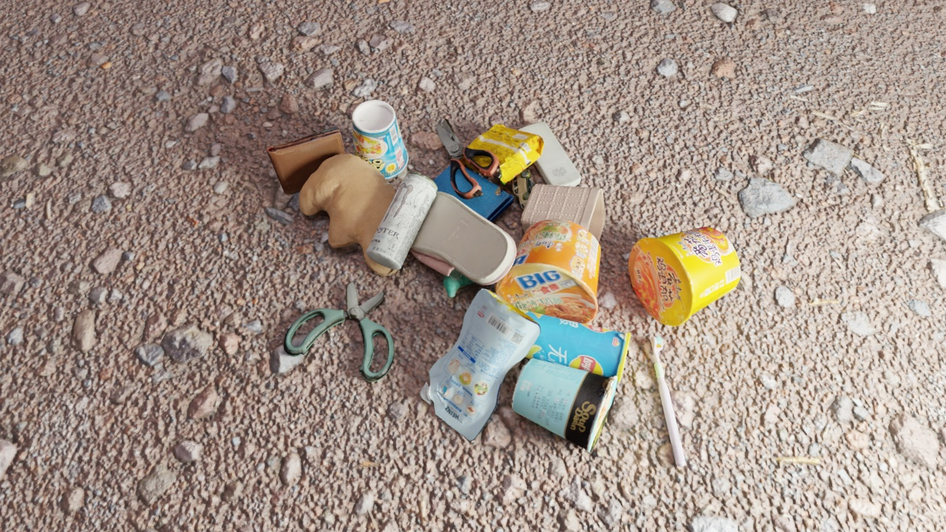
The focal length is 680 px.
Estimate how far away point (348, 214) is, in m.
1.054
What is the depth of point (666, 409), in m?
0.954
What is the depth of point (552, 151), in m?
1.183
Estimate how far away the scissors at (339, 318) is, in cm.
101.3
